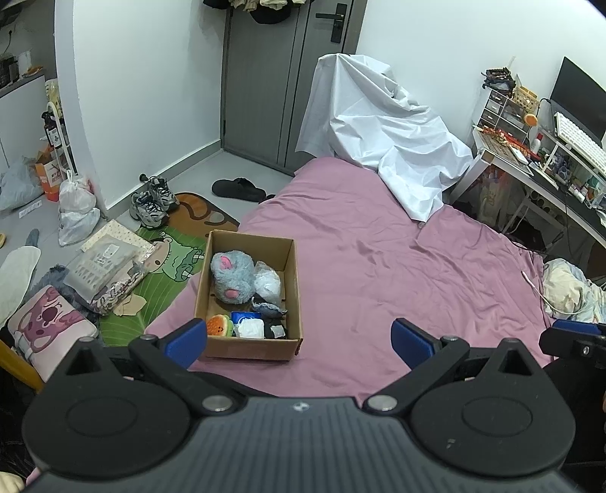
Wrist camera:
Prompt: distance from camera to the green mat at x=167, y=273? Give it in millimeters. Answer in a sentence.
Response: The green mat at x=167, y=273 is at a depth of 1017 millimeters.

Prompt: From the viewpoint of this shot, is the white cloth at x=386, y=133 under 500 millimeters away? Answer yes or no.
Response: No.

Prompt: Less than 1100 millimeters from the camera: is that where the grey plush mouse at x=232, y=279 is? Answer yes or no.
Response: Yes.

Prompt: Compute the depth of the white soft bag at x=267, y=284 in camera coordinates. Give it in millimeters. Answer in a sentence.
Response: The camera is separated from the white soft bag at x=267, y=284 by 450 millimeters.

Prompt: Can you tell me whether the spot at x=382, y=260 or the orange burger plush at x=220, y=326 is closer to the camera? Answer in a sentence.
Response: Of the spot at x=382, y=260 and the orange burger plush at x=220, y=326, the shallower in depth is the orange burger plush at x=220, y=326.

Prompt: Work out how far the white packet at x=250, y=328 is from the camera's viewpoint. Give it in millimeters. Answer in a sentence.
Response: From where the picture was taken, the white packet at x=250, y=328 is about 403 millimeters away.

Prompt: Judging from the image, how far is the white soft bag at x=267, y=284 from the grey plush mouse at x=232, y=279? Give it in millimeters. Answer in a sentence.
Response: The distance separating the white soft bag at x=267, y=284 and the grey plush mouse at x=232, y=279 is roughly 57 millimeters.

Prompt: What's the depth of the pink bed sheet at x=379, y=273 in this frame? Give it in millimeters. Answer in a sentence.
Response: The depth of the pink bed sheet at x=379, y=273 is 573 millimeters.

